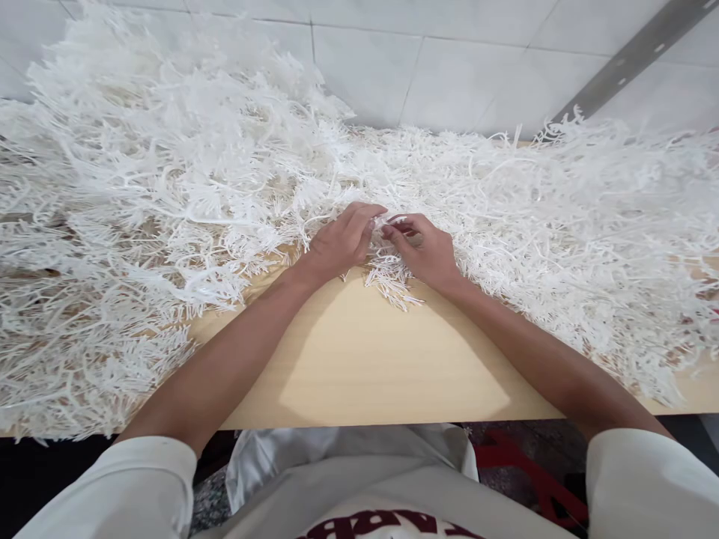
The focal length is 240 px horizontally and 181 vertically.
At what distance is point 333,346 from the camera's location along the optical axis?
297 millimetres

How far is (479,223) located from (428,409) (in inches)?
13.42

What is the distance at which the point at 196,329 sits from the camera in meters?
0.294

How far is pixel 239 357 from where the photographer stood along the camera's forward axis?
244 mm

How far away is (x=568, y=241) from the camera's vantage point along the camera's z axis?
1.141ft

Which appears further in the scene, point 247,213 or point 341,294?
point 341,294

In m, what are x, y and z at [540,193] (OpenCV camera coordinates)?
(0.234, -0.130, 0.306)

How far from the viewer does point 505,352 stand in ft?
0.925

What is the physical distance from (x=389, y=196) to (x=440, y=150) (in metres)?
0.200

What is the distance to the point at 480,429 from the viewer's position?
3.160 feet

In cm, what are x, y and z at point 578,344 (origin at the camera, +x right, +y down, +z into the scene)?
(29.2, 13.3, 31.5)

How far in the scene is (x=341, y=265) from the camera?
0.277m

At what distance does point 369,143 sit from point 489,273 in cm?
35.4

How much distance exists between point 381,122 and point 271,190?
0.315 metres

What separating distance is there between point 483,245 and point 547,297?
0.409ft

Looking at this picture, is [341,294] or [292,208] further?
[341,294]

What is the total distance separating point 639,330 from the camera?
0.326m

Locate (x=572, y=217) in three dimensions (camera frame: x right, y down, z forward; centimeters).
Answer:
(26.3, -8.5, 29.2)

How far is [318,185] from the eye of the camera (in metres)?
0.271

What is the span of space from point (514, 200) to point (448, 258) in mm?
159
